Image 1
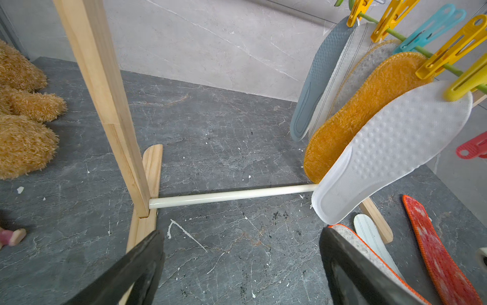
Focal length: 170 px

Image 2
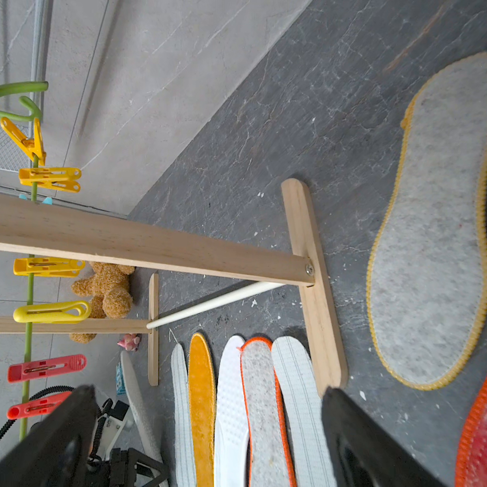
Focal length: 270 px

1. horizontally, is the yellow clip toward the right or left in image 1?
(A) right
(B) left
A
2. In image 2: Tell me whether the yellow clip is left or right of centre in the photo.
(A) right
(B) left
B
